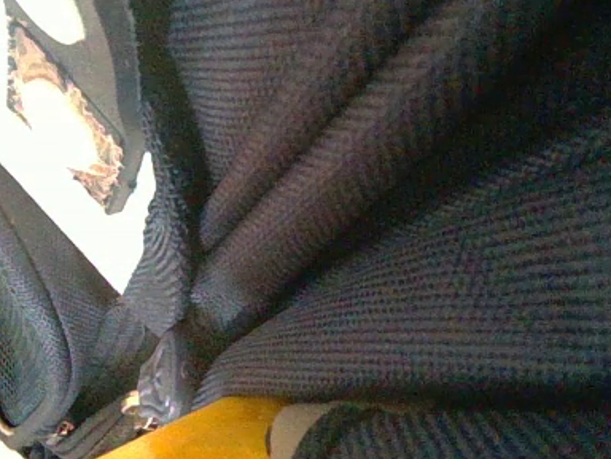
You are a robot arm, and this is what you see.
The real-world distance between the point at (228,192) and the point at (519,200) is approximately 4.9 centimeters.
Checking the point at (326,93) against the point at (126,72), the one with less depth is the point at (326,93).
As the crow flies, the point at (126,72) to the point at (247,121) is 2.2 centimeters.
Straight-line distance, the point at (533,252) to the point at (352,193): 2.6 centimeters.
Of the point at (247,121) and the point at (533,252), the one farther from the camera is the point at (247,121).
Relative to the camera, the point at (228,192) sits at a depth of 10.3 centimeters.
